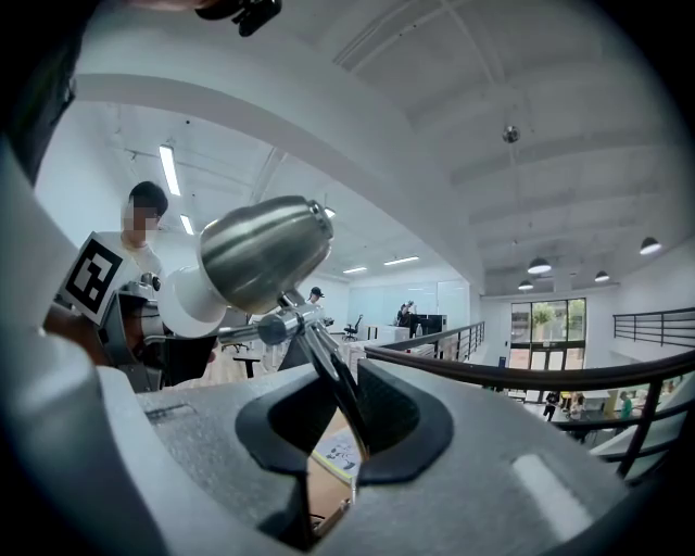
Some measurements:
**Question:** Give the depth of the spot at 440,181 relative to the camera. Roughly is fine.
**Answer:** approximately 2.2 m

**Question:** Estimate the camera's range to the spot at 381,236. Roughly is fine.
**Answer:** approximately 4.7 m

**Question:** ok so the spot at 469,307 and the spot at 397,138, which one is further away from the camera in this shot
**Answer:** the spot at 469,307

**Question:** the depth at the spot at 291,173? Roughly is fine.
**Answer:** approximately 2.6 m

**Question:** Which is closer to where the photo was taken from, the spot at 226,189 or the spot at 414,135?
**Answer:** the spot at 414,135

